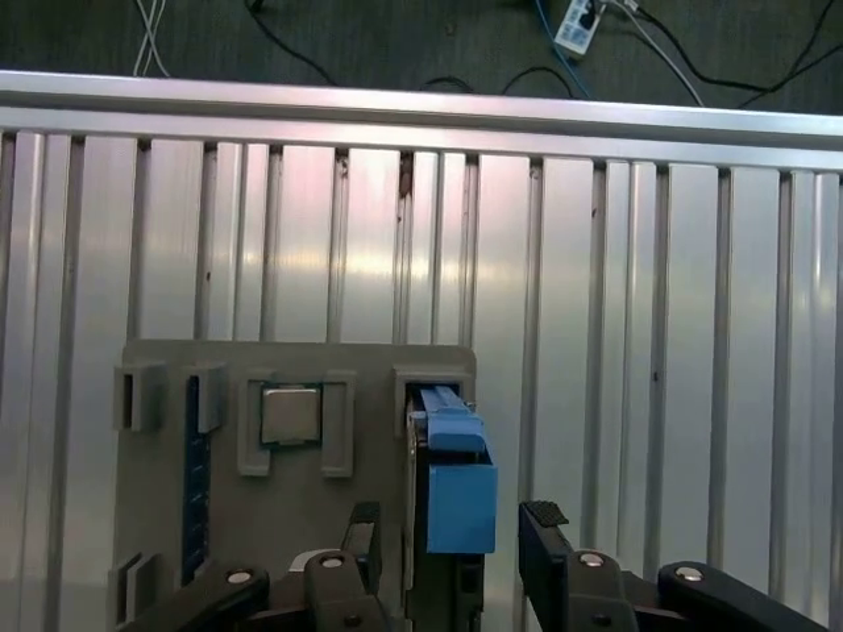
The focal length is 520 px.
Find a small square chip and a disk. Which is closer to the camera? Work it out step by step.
Small square chip: at (291, 414), depth: about 29.6 cm
Disk: at (455, 493), depth: about 15.6 cm
Comparison: 15.6 < 29.6
Closer to the camera: disk
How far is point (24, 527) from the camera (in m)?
0.306
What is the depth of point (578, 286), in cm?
32.2
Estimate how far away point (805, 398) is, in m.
0.325
